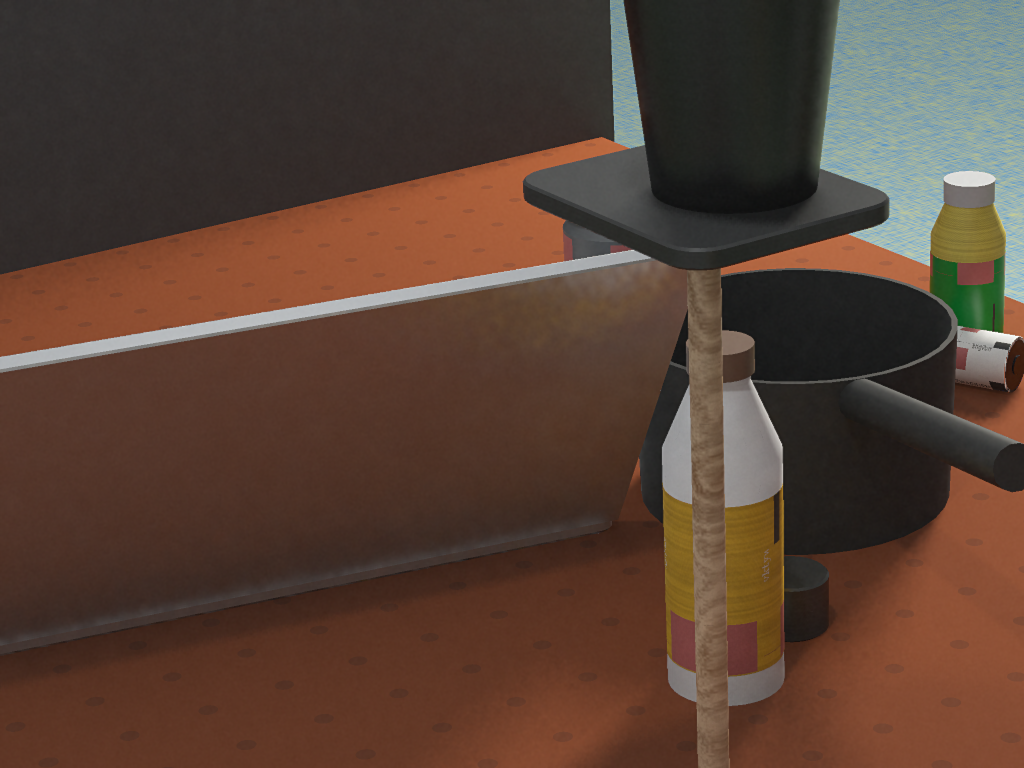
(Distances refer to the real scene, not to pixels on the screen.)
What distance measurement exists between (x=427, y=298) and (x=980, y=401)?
0.472m

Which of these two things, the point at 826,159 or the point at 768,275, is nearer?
the point at 768,275

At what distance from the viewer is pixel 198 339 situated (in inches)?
42.77

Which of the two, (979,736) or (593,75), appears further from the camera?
(593,75)

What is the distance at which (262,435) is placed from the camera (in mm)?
1161

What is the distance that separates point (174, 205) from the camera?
181.6 centimetres

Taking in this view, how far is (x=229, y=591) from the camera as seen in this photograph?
126.2cm

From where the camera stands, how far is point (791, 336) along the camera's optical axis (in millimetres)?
1428

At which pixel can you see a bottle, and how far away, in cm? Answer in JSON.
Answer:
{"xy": [970, 252], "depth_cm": 149.5}

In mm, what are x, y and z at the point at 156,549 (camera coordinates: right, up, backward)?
(-168, -78, -1209)

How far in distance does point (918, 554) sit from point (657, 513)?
14.0cm

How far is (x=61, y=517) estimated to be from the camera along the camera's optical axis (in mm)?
1161

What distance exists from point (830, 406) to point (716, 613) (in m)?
0.307

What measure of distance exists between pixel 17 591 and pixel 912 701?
41.8 centimetres

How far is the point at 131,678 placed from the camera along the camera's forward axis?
121.0 centimetres

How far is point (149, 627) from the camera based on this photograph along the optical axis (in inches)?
49.51

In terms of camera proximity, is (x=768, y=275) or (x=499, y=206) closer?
(x=768, y=275)

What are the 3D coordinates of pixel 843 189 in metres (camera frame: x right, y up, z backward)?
(0.118, 0.069, -0.910)
